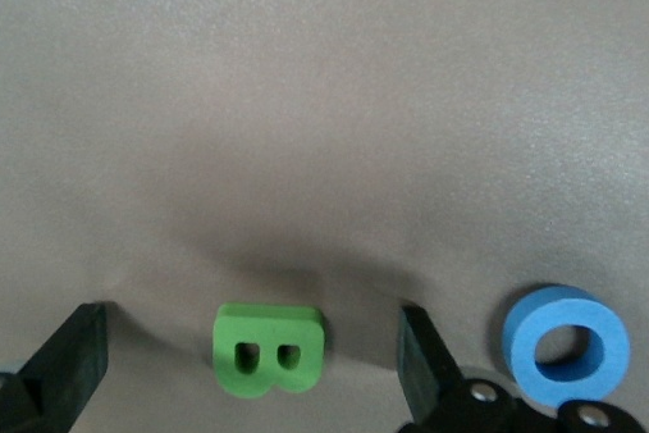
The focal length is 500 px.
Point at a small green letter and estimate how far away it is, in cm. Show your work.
Pixel: (268, 346)
Edge pixels: (214, 351), (323, 351)
Size in the image = 323 − 214 = 109 px
Real size ≈ 3.0 cm
Distance from the camera = focal length × real size ÷ size in the image = 500 × 3.0 ÷ 109 = 13.8 cm
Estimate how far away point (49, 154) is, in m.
0.141
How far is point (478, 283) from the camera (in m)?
0.141
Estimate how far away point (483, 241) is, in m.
0.139
